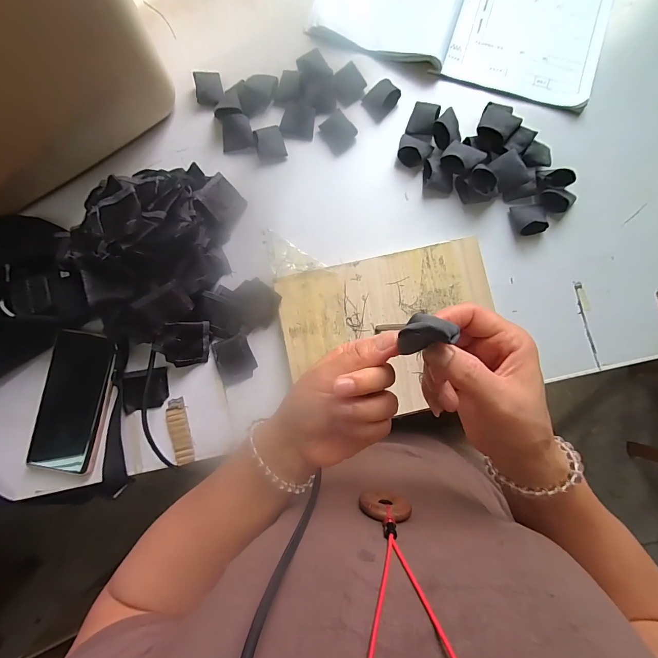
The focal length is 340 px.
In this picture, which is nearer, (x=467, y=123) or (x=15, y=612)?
(x=467, y=123)

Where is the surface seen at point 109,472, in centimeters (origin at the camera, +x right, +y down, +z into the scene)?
(-26.0, 17.0, 40.3)

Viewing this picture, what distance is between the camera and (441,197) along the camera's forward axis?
0.43 m

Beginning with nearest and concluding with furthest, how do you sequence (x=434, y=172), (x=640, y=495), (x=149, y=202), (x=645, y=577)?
(x=645, y=577) < (x=149, y=202) < (x=434, y=172) < (x=640, y=495)

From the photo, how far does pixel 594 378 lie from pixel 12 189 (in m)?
1.48

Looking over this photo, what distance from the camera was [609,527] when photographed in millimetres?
256

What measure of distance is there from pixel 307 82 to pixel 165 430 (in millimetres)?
471

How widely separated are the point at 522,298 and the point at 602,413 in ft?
3.28

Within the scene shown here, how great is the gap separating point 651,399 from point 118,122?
1.56m

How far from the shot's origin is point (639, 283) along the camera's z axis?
412 mm

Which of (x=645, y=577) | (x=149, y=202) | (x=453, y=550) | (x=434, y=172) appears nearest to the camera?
(x=453, y=550)

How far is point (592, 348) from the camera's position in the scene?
0.41 metres

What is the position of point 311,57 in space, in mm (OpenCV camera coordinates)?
(-23, -351, 437)

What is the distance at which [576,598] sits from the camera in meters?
0.18

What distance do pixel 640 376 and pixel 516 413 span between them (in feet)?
4.35

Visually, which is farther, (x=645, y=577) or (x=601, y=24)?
(x=601, y=24)

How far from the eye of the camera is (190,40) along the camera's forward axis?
18.32 inches

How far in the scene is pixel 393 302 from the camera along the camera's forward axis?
0.40 meters

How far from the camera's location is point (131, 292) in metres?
0.36

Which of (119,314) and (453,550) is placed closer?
(453,550)

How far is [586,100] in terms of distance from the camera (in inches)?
16.53

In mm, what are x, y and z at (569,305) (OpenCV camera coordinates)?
(296, -29, 415)

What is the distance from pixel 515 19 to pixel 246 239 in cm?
46.2
